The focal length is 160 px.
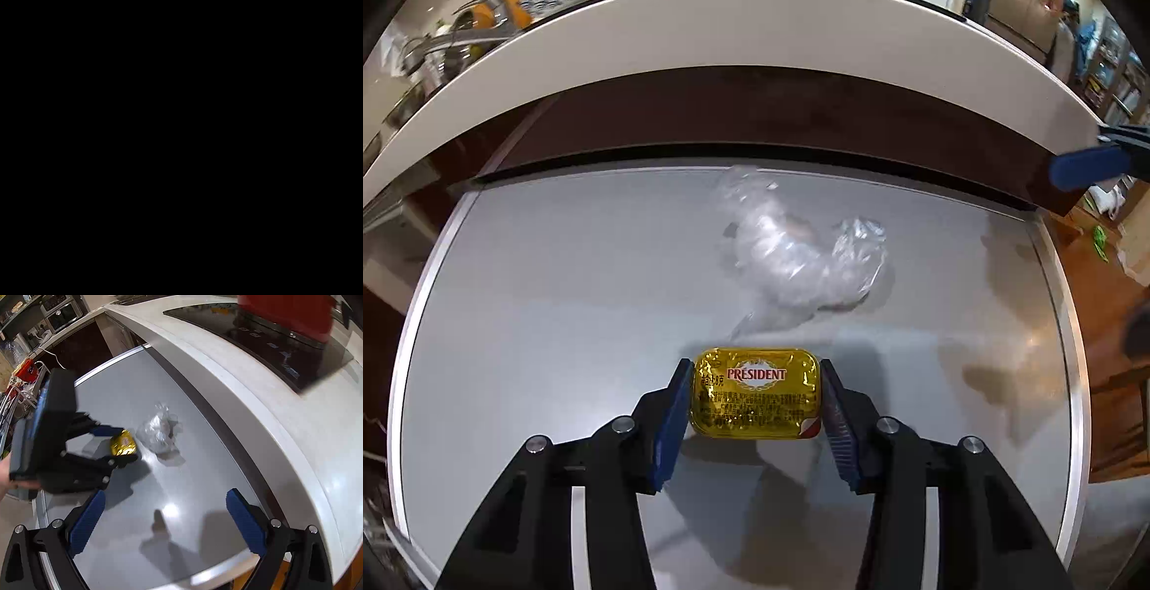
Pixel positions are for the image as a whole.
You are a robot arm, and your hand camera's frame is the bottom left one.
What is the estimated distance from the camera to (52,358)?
2.494 feet

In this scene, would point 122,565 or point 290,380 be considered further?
point 122,565

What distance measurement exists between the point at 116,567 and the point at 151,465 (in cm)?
16.3

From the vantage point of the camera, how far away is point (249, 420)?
0.105 meters

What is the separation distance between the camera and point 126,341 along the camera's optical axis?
51.9 centimetres

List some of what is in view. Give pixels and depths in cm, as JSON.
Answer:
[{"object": "worktop", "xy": [287, 420], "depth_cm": 9.2}]

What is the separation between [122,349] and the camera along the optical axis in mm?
1105

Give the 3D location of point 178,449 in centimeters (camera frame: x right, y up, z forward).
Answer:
(-0.5, -1.0, 22.6)

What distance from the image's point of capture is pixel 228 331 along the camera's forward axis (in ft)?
0.513

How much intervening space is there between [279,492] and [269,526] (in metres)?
0.044

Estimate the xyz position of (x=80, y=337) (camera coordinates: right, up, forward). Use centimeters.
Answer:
(-76.0, 85.0, 82.2)

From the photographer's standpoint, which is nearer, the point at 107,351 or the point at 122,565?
the point at 122,565

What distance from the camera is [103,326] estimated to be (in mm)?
853

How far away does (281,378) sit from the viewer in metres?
0.112

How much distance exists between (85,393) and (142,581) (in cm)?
41.8

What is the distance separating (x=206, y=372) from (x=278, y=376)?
69mm

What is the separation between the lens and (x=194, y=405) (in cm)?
26.0

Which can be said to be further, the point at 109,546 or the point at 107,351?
the point at 107,351
